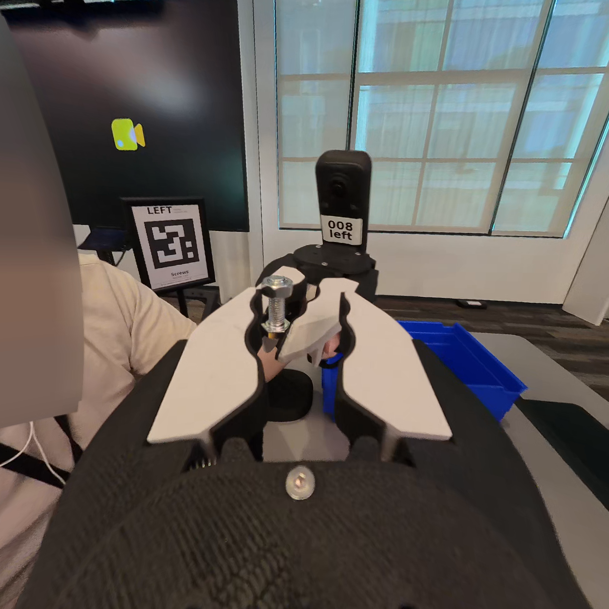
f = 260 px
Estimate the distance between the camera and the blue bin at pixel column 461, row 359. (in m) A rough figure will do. 0.5 meters
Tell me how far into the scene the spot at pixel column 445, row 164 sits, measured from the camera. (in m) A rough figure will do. 2.5 meters
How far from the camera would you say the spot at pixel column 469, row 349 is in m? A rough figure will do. 0.5 meters
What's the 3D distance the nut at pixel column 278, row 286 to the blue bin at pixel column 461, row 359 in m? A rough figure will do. 0.5 meters
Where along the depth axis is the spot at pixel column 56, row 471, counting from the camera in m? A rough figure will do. 0.3 meters
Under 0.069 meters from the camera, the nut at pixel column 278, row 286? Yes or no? no
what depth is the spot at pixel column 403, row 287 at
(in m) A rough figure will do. 2.9 meters
